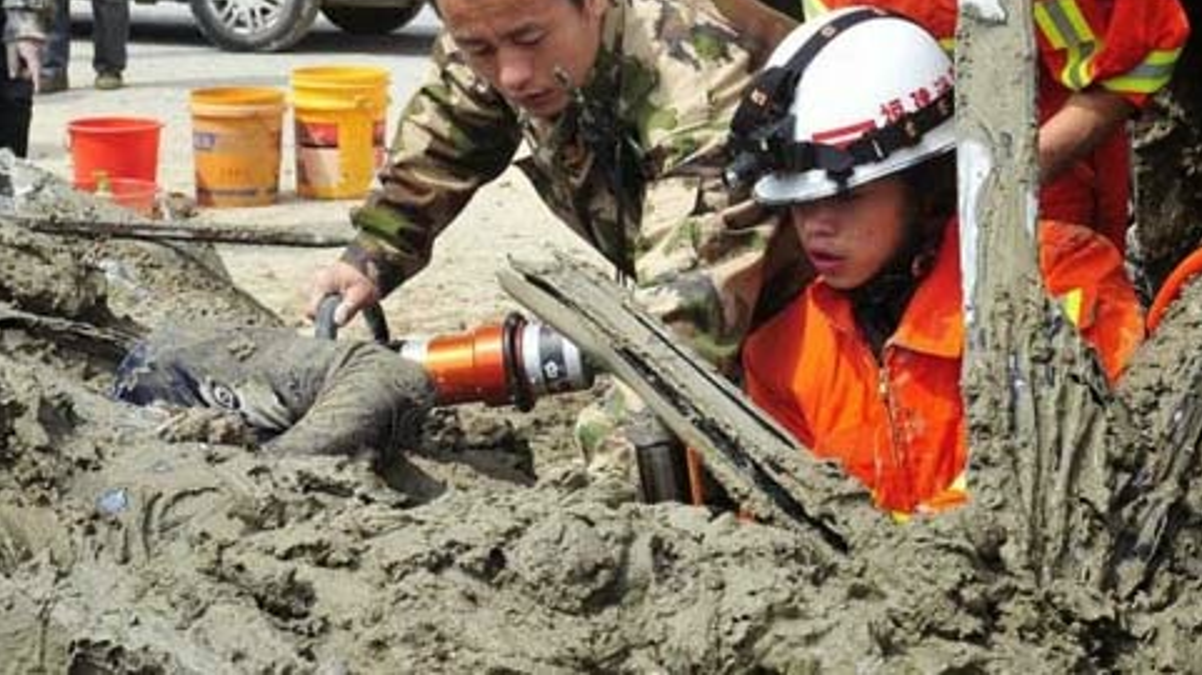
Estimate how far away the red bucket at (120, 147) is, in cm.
1393.0
